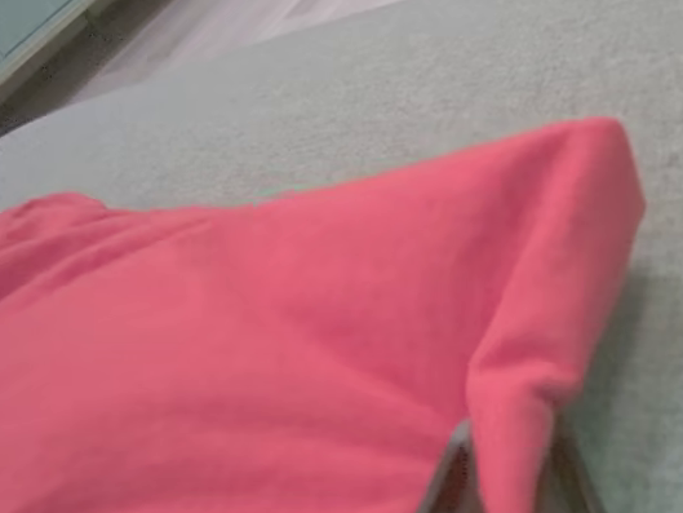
What's the spatial distance between pixel (x=362, y=504) and pixel (x=48, y=67), in millimeters? Number only.
Answer:
2396
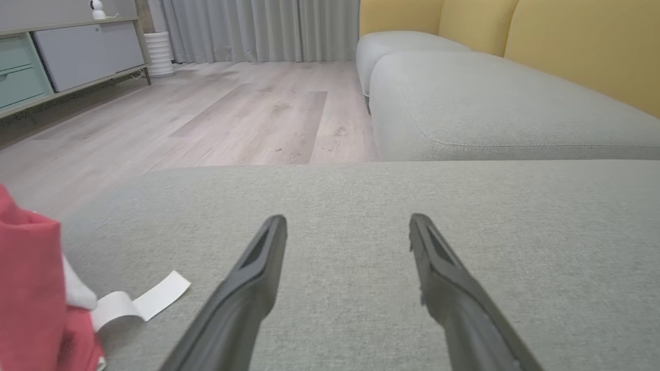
What's the spatial distance between pixel (x=322, y=224) and pixel (x=129, y=23), in millimeters? Number only.
Answer:
2851
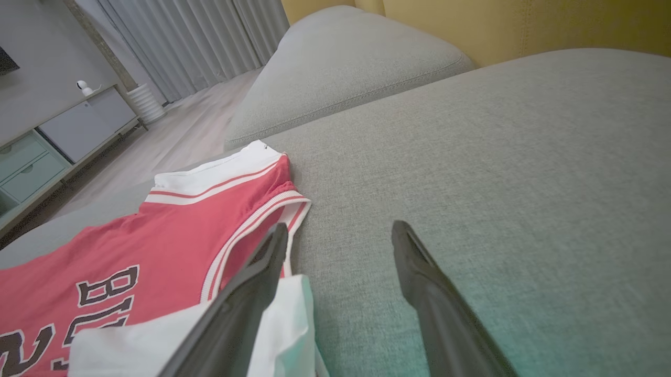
What's the spatial distance between the jersey at (x=173, y=230) and pixel (x=88, y=170), in millimeters? Number only.
Answer:
2883
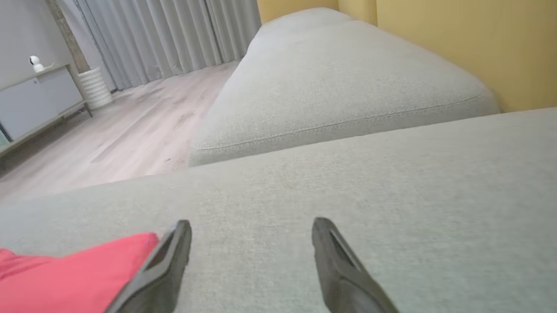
What's the spatial distance between pixel (x=63, y=250) and pixel (x=152, y=191), in millimeters? Number only.
Answer:
111
